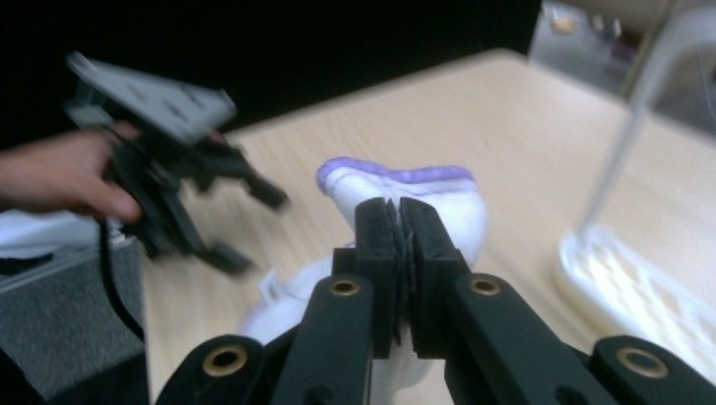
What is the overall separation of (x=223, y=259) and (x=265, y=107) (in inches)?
35.97

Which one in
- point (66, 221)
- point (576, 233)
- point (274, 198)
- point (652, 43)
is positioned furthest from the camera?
point (652, 43)

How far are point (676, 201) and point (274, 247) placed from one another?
1.247ft

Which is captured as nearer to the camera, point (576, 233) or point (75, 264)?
point (576, 233)

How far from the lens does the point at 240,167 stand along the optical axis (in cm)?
32.0

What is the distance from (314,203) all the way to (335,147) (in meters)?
0.094

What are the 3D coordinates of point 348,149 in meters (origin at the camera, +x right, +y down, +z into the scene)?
(-0.010, -0.063, 0.436)

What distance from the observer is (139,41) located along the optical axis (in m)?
0.826

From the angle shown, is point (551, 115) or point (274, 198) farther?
point (551, 115)

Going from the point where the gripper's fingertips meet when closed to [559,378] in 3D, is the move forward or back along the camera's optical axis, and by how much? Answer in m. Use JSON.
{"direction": "back", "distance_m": 0.067}

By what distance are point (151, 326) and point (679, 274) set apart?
0.421 m

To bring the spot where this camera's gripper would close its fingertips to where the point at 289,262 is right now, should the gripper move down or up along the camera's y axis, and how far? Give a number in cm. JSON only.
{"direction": "down", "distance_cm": 4.6}

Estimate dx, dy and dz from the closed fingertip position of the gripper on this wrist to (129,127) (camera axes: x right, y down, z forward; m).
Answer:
(-0.167, -0.059, 0.140)

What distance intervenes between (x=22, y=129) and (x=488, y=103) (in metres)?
0.976

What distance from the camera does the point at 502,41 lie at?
1.445m

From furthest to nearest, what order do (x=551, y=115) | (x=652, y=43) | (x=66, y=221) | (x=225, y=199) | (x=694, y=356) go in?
(x=652, y=43) → (x=66, y=221) → (x=551, y=115) → (x=225, y=199) → (x=694, y=356)

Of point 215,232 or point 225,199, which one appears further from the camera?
point 225,199

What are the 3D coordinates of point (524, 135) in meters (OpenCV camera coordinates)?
(0.198, -0.079, 0.434)

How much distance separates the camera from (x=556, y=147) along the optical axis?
41.4 cm

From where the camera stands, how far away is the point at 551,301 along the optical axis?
28.0cm

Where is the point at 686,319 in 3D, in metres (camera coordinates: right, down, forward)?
(0.225, 0.081, 0.250)

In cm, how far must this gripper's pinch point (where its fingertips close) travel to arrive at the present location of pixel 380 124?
37.3

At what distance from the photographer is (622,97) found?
4.946 ft

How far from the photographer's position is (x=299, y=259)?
325 millimetres

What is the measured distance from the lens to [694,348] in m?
0.236

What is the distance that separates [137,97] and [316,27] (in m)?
0.938

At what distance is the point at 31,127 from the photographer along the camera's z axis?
81.8 cm
